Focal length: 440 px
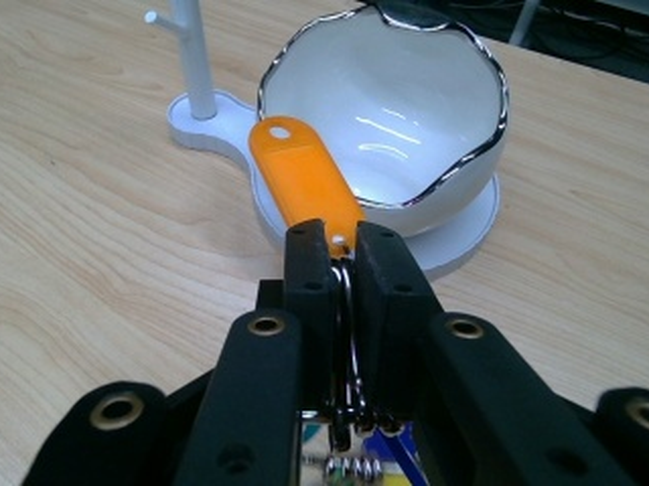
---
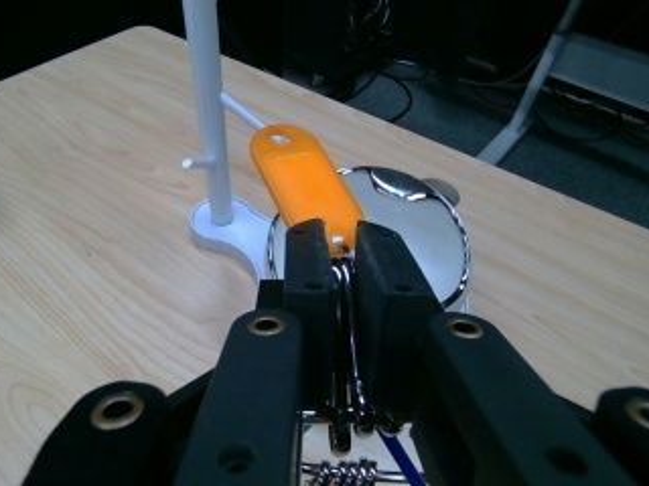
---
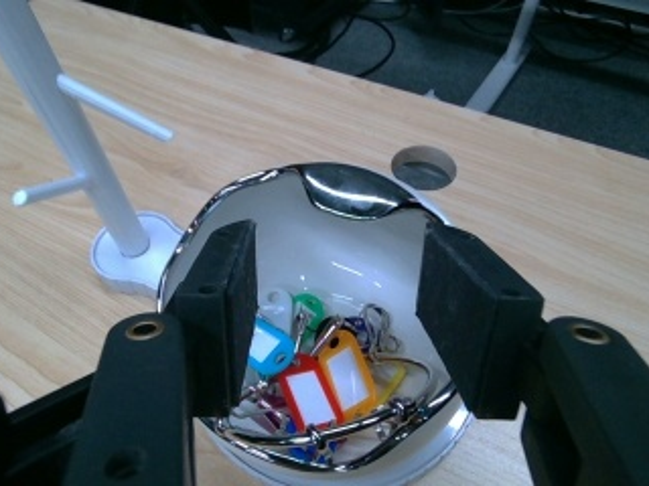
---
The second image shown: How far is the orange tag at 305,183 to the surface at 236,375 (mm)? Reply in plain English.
Estimated: 119 millimetres.

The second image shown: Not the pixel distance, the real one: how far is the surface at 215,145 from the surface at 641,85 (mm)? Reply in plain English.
It's about 1496 millimetres.

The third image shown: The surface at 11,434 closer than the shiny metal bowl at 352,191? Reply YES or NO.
YES

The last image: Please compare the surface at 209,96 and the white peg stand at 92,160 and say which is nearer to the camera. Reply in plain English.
The white peg stand at 92,160 sits closer.

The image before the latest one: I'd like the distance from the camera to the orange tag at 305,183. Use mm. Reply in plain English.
The depth is 172 millimetres.

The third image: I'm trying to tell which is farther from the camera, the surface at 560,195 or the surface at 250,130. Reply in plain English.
The farther one is the surface at 250,130.

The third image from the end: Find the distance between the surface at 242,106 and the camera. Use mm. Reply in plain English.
Its depth is about 350 millimetres.

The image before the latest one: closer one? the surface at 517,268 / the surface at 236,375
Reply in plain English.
the surface at 236,375

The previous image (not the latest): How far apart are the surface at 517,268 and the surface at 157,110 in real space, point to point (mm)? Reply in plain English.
roughly 442 millimetres

